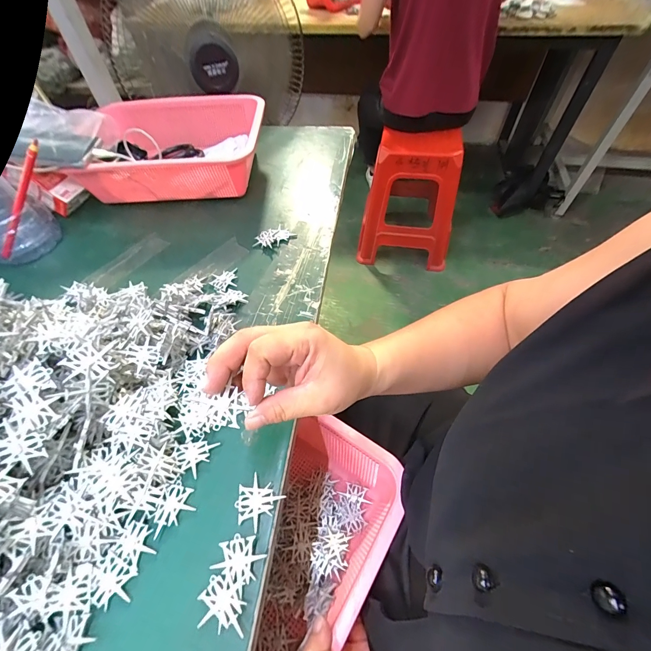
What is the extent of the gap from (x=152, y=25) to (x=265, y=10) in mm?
881

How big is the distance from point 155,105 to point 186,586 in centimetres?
68.5

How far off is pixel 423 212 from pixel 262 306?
4.939 ft

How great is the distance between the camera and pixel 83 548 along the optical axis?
242mm

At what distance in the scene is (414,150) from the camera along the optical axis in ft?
3.562

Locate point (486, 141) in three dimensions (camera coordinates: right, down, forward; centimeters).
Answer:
(110.2, -126.1, 219.3)

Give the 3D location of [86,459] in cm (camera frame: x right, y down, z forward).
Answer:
(-19.1, 10.7, 25.6)

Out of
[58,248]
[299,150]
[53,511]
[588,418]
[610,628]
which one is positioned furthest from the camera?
[299,150]

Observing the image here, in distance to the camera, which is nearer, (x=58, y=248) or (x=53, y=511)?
(x=53, y=511)

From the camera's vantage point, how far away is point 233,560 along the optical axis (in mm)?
242

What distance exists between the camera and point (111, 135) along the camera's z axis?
0.524 m

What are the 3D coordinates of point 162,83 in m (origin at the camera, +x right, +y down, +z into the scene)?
(-0.707, -1.050, 1.392)

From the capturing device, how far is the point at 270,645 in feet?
1.051

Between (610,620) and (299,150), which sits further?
(299,150)

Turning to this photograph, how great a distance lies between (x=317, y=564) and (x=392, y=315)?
3.414ft

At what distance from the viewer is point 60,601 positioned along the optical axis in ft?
0.750

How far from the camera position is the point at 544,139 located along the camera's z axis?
6.756ft

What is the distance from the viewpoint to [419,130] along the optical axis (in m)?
1.169

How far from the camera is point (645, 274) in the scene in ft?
0.551

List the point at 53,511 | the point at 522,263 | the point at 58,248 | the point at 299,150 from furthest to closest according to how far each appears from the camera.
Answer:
the point at 522,263
the point at 299,150
the point at 58,248
the point at 53,511

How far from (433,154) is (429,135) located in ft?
0.461

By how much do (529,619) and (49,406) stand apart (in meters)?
0.313

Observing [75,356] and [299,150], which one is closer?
[75,356]
